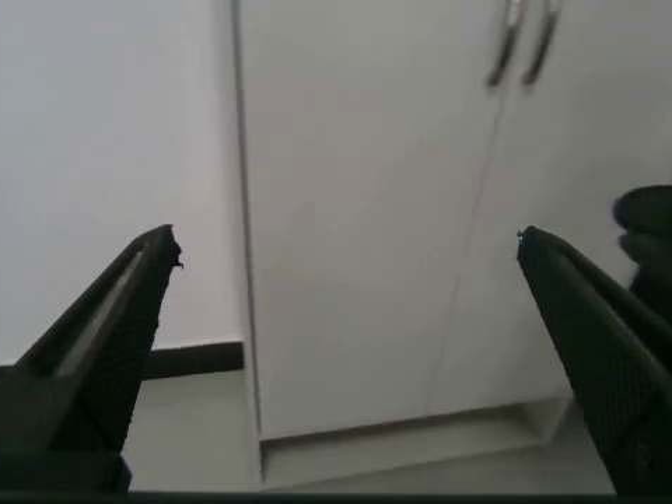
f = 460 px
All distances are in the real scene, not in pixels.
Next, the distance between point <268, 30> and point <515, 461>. That's roughly 72.7 cm.
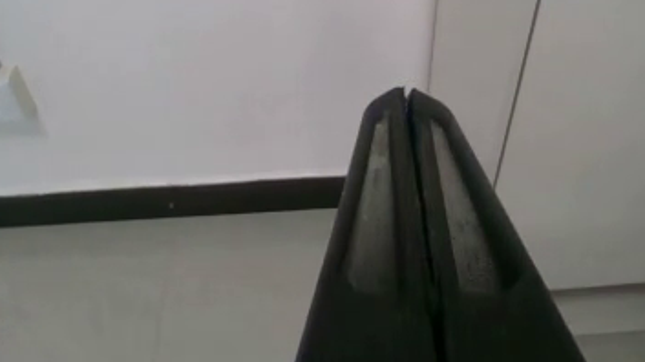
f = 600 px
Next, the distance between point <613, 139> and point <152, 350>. That's roughly 59.2 cm.
